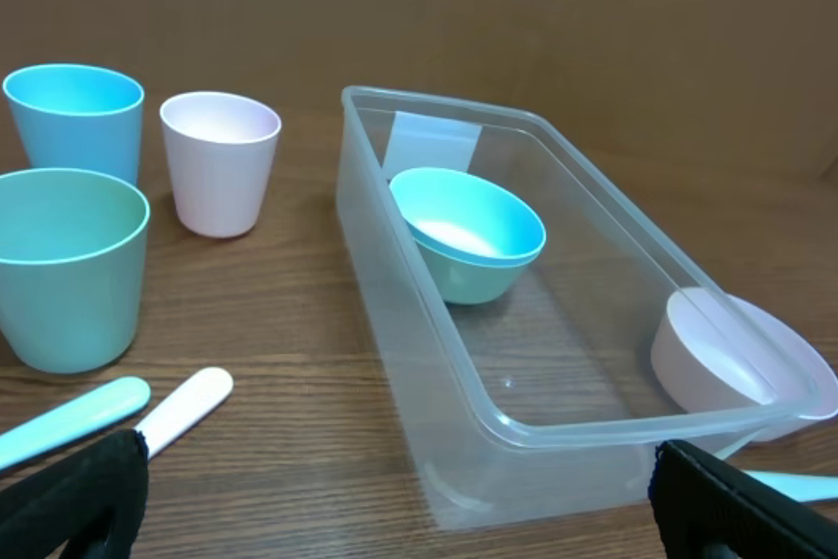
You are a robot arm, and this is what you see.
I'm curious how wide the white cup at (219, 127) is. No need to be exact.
roughly 6 cm
